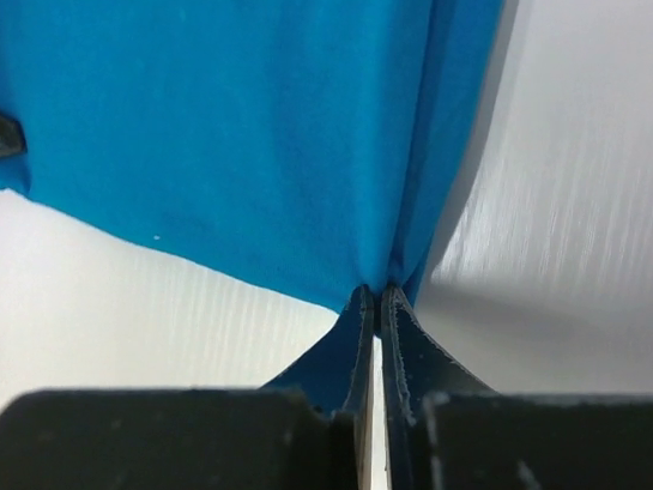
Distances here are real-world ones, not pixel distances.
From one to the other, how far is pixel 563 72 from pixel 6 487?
133 millimetres

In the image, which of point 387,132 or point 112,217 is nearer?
point 387,132

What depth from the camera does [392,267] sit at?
0.485ft

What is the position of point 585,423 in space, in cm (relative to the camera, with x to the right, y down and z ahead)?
(1.6, 1.1, 3.1)

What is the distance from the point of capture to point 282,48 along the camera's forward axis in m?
0.17

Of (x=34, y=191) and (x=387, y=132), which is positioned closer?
(x=387, y=132)

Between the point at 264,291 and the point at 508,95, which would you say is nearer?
the point at 508,95

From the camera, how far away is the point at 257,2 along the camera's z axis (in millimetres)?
168

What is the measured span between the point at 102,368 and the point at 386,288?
0.501 ft

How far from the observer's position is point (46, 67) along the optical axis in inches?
9.19

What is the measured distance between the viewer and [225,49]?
0.18 meters

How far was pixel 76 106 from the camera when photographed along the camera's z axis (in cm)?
22.5

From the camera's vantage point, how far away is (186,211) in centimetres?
19.6

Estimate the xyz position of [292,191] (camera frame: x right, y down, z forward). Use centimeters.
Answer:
(-1.0, -1.7, 16.8)

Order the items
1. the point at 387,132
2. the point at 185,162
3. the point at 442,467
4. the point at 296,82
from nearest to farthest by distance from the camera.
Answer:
1. the point at 442,467
2. the point at 387,132
3. the point at 296,82
4. the point at 185,162

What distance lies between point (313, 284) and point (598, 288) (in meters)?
0.09

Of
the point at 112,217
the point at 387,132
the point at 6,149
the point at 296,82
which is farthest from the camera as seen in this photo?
the point at 6,149

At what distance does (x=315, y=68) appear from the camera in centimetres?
15.8

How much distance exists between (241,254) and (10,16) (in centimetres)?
16.3

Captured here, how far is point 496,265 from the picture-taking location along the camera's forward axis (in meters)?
0.14

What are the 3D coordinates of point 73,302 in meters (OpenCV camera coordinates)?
(-0.111, 0.025, 0.242)

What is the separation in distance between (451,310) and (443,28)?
0.08 meters

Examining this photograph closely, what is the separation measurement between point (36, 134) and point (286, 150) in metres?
0.14
